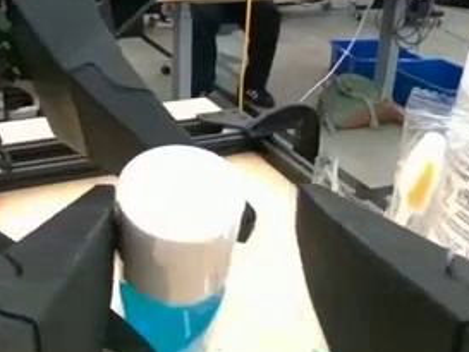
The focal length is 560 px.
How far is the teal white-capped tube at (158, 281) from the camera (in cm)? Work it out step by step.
Physical size ≈ 1.8 cm
Edges: (122, 281), (225, 281)
Size in the image = 225 - 122 = 103 px
Distance = focal length * physical size / size in the image = 560 * 1.8 / 103 = 9.8 cm
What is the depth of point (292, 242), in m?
0.468
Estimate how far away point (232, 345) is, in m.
0.361
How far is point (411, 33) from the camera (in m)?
3.175
